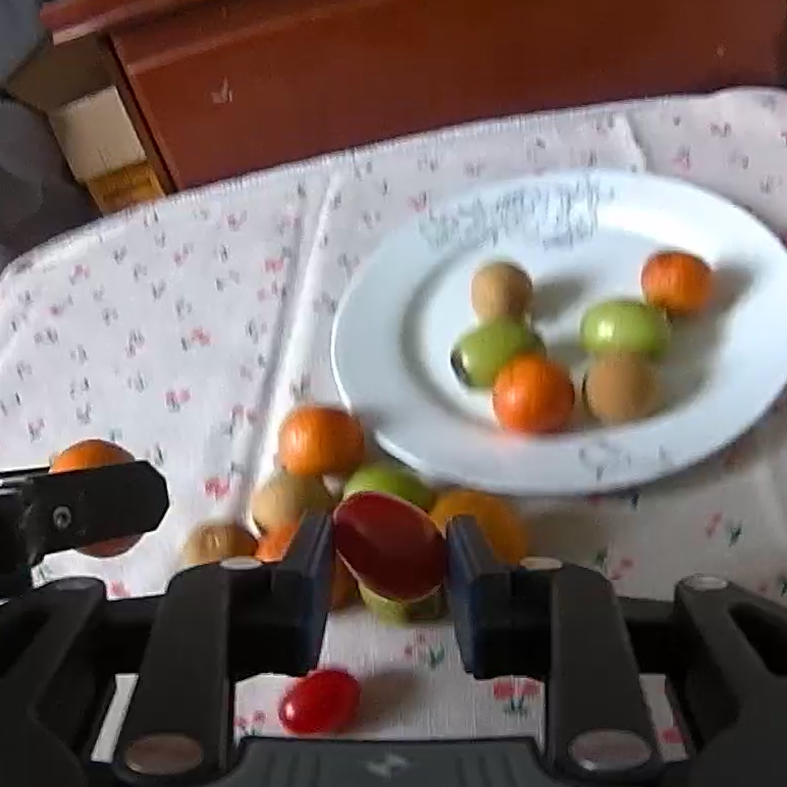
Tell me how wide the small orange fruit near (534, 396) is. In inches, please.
Roughly 1.2 in.

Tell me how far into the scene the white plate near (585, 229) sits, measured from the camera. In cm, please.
About 36.3 cm.

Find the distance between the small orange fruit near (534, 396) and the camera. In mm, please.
Looks like 262 mm.

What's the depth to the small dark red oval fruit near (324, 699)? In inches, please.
About 8.3 in.

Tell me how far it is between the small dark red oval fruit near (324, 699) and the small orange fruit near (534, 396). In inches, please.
The distance is about 4.9 in.

